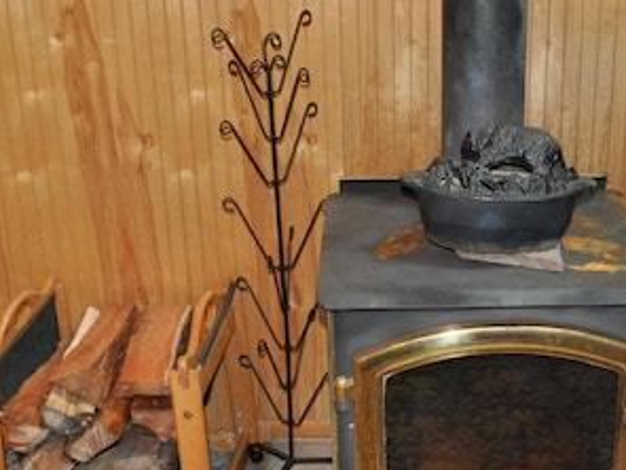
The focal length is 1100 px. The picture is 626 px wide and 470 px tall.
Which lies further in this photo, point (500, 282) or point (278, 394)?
point (278, 394)

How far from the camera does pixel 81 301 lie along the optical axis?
2.86m

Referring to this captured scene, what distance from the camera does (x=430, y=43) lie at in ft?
8.34

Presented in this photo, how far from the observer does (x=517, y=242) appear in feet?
6.54

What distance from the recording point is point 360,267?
80.1 inches

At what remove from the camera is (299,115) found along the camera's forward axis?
263 cm

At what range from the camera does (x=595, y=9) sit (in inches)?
97.9

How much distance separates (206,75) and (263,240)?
42cm

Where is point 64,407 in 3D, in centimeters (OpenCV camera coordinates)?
(-53, 37, 241)

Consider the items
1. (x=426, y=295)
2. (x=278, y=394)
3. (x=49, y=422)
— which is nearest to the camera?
(x=426, y=295)

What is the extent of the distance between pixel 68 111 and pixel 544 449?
137cm

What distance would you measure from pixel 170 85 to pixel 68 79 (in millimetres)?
231

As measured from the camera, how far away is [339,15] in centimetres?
254

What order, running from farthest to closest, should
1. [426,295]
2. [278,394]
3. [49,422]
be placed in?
[278,394] > [49,422] > [426,295]

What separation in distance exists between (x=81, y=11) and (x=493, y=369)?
1274 mm

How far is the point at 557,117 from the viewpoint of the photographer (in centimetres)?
258

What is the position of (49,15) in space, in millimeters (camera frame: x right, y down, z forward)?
(-584, -488, 2597)

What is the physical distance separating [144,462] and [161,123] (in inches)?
31.1

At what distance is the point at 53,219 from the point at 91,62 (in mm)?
409

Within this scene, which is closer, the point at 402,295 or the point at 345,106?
the point at 402,295

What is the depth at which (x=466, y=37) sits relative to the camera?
86.0 inches

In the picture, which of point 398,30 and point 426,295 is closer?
point 426,295

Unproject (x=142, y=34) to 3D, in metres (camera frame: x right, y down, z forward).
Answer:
(-0.38, -0.45, 2.59)
